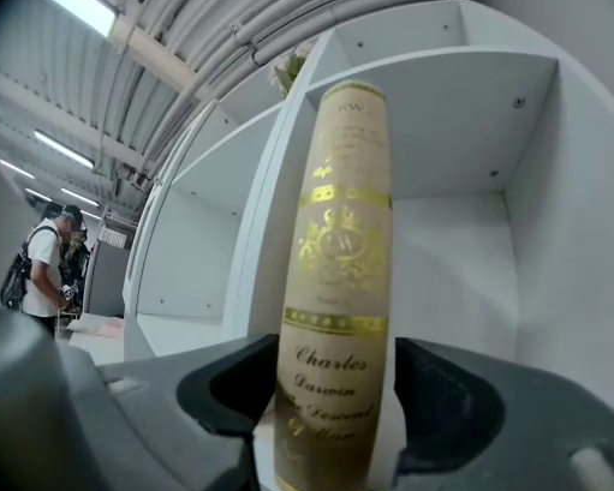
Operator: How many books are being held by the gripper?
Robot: One book
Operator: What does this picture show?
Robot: A gripper holds a tan book with gold decoration upright in front of white shelving, while a person stands in the background at left.
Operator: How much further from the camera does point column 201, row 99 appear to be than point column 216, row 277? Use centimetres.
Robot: 69.7 cm
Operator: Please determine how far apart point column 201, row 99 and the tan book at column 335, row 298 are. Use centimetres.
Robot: 193.7 cm
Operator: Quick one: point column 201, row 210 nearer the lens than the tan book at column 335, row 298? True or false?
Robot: false
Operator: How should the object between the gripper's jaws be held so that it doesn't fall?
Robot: Firmly, by both sides, kept upright
